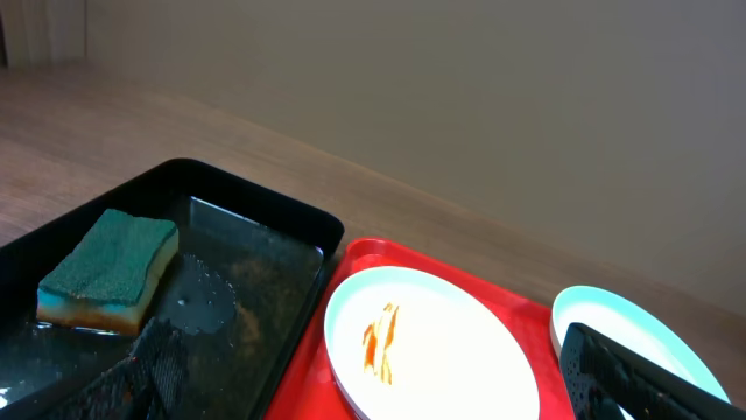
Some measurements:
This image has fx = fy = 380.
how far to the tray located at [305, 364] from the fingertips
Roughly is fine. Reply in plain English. Roughly 20 centimetres.
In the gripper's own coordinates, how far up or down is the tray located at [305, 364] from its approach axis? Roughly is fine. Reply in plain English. Move the gripper 15 centimetres down.
